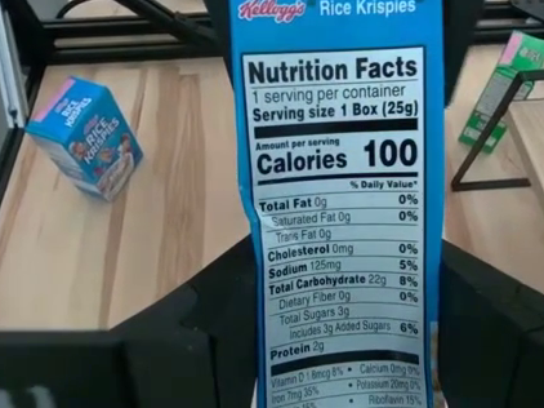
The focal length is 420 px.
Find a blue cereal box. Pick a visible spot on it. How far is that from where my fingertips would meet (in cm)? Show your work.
Where the fingertips would meet: at (340, 249), depth: about 10.9 cm
Blue cereal box: at (79, 129), depth: about 39.1 cm
Ahead = object depth - fingertip depth = 39.1 - 10.9 = 28.2 cm
Right of the fingertips: about -21.9 cm
Down from the fingertips: about -6.4 cm
Straight-line distance = sqrt(ahead^2 + right^2 + down^2) = sqrt(28.2^2 + (-21.9)^2 + (-6.4)^2) = 36.3 cm
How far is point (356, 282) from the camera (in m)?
0.09
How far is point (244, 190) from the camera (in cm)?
9.0
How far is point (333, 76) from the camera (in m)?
0.09
